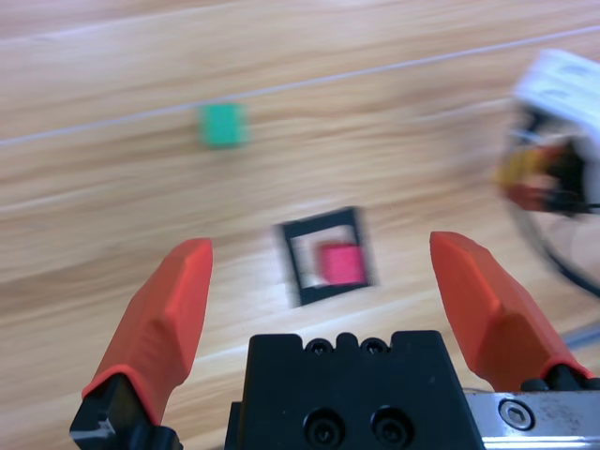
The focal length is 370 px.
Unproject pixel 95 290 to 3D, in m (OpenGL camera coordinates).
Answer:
(-0.226, -0.069, -0.406)

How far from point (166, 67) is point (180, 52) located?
0.023m

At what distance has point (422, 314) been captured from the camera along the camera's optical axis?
46.6 cm

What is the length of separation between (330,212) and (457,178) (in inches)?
6.60

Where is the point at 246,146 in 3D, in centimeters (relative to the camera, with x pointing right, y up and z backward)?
(-6.0, 9.2, -42.0)

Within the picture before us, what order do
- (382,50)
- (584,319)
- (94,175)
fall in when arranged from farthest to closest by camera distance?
(584,319) > (382,50) > (94,175)

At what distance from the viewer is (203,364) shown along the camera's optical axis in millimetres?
430

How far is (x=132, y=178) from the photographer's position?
1.327 feet

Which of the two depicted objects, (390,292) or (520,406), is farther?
(390,292)

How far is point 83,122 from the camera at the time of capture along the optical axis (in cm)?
39.3

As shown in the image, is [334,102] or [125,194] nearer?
[125,194]

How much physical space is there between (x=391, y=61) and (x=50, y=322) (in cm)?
49.0

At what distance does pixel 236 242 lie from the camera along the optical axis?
42.6 cm

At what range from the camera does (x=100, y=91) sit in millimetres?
393

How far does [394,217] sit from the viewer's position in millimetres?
452

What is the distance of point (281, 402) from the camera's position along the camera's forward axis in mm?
67

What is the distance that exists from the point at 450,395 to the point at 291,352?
0.032 m

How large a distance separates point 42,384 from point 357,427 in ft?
1.551

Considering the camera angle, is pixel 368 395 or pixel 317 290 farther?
pixel 317 290

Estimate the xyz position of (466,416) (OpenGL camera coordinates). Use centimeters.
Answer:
(2.9, -3.3, -6.3)

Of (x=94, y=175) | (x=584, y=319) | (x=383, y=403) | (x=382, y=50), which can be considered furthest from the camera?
(x=584, y=319)

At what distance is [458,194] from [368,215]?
0.396 ft

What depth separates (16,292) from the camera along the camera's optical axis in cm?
39.5
